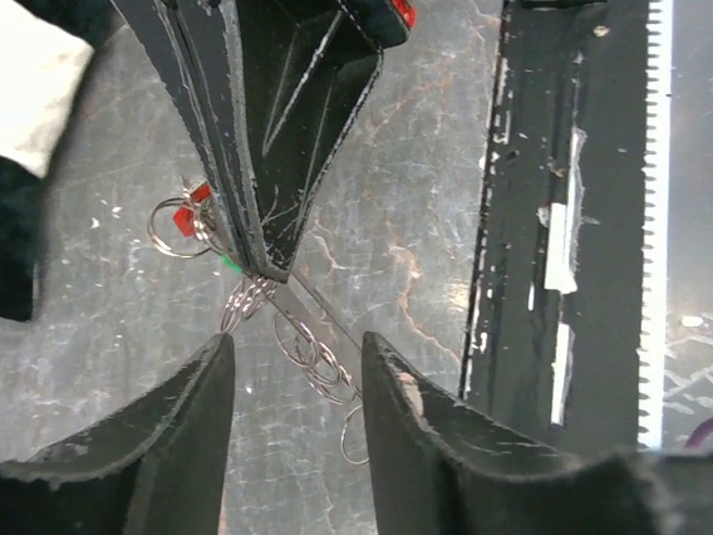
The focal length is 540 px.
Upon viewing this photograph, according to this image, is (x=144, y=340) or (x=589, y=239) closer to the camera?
(x=589, y=239)

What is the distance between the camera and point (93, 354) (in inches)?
17.93

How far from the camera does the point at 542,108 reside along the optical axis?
462 mm

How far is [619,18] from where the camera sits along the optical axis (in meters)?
0.47

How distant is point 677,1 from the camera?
0.47m

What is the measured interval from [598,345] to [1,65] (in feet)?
1.76

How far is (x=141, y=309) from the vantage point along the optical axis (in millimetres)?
462

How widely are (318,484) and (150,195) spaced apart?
11.79 inches

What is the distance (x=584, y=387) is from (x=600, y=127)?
205mm

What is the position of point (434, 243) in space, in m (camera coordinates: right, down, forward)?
(0.061, -0.019, 0.441)

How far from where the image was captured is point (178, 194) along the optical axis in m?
0.49

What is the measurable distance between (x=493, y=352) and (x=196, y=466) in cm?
34.4

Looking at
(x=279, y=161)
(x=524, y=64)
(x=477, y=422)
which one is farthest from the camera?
(x=524, y=64)

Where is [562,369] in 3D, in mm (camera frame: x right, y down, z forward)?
(144, 72, 396)

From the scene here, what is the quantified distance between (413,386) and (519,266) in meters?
0.34

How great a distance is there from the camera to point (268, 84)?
5.89 inches

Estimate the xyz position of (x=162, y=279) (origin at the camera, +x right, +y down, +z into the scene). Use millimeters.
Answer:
(-173, 11, 468)

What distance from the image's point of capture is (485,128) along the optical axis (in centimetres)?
46.5

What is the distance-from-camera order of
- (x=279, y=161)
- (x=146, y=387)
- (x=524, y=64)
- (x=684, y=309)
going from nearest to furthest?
(x=279, y=161)
(x=684, y=309)
(x=146, y=387)
(x=524, y=64)

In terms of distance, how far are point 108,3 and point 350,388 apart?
1.518 feet

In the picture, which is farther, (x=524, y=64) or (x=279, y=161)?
(x=524, y=64)

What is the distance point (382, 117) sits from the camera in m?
0.48

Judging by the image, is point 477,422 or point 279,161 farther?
point 279,161
